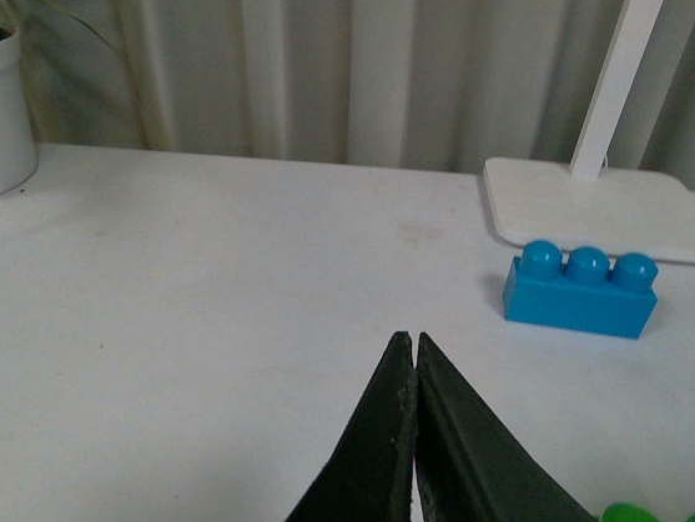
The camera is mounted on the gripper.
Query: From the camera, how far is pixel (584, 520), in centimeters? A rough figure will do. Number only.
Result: 6
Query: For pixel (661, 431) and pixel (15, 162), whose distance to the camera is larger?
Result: pixel (15, 162)
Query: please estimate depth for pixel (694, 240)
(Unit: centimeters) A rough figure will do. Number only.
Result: 44
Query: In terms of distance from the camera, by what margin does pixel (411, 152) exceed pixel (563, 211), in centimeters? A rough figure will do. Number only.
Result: 15
